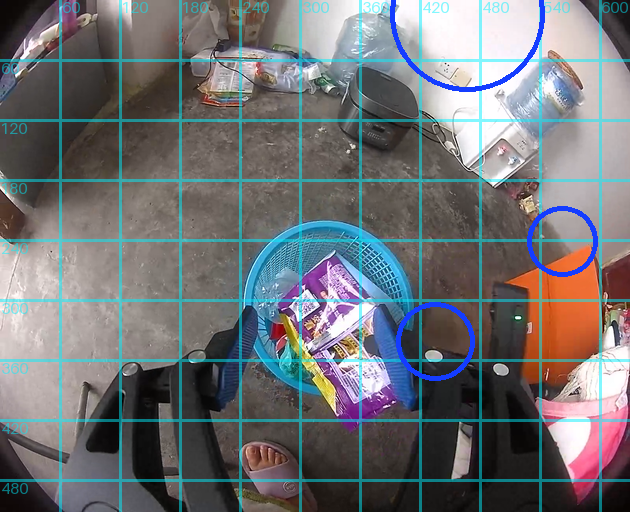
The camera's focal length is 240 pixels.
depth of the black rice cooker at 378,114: 62.9 cm.
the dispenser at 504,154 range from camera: 80.8 cm.
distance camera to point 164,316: 43.5 cm.
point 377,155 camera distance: 78.4 cm.
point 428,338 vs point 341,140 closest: Point 428,338.
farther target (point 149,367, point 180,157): Point 180,157.
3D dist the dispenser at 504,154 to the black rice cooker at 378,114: 71.3 cm.
